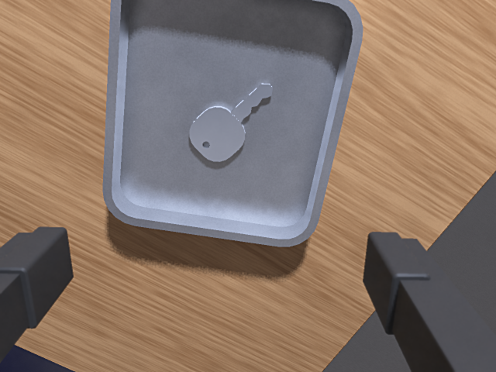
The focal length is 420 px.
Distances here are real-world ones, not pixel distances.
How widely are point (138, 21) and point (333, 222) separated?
155 millimetres

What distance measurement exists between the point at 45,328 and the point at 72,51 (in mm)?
182

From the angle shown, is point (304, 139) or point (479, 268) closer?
point (304, 139)

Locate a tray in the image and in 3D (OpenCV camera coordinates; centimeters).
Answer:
(222,69), at (-1.3, -6.1, 22.1)

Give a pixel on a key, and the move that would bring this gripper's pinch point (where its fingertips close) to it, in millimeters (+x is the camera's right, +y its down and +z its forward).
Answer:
(225,127), offset (-3, -53, 97)

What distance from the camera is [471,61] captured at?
0.728 feet

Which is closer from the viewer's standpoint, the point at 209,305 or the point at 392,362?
the point at 209,305

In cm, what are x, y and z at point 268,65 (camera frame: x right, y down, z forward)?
(1.1, -6.2, 22.0)

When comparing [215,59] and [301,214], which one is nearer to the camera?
[215,59]

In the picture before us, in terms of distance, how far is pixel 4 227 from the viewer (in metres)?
0.257

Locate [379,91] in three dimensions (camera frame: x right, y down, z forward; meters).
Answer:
(0.070, -0.050, 0.228)

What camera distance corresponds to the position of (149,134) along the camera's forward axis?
0.765 feet

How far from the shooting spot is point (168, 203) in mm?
248

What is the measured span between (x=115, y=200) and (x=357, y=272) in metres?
0.153

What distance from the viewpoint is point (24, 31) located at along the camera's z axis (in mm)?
218

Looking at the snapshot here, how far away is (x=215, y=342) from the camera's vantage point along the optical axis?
0.940 feet

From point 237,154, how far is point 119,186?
0.070 meters

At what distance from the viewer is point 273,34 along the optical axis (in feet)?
0.705

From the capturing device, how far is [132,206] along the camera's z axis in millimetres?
244
